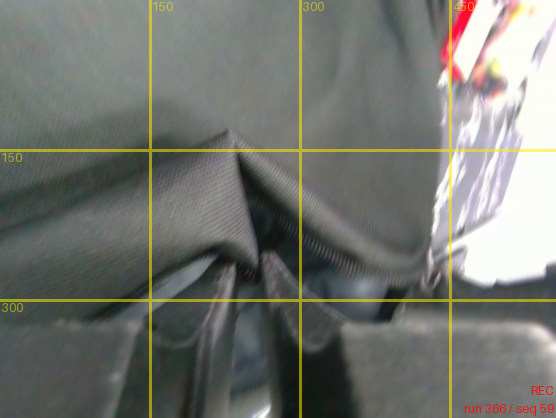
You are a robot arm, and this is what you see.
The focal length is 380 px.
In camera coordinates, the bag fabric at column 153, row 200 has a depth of 11.0 centimeters.
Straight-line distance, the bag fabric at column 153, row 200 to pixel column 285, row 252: 7.9 centimeters.
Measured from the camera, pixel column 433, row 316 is 17.2 centimeters away.
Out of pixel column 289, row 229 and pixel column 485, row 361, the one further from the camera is pixel column 289, row 229.
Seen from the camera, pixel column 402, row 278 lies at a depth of 18.5 centimeters.
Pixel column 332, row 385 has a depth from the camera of 3.9 centimeters.
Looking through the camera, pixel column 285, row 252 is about 17.4 centimeters away.
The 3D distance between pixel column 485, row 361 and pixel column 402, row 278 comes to 16.0 centimeters.
